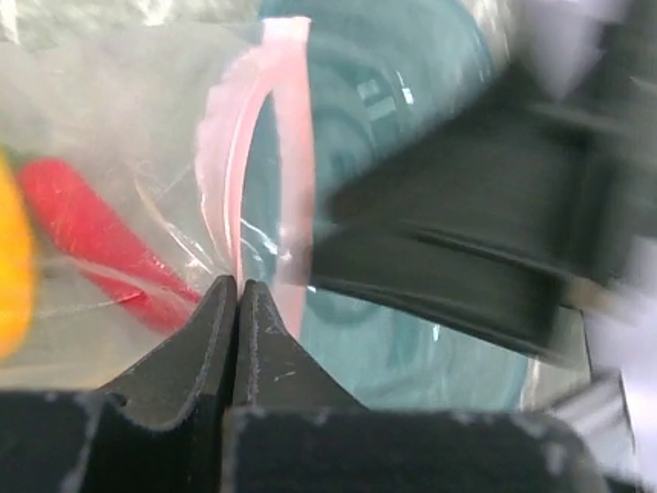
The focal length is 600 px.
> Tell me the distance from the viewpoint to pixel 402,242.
about 18 cm
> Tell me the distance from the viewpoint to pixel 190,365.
about 9 cm
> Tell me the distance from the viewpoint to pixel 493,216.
about 17 cm
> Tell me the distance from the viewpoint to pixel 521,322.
about 17 cm
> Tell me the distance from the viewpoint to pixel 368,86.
about 54 cm
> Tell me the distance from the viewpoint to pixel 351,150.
about 52 cm
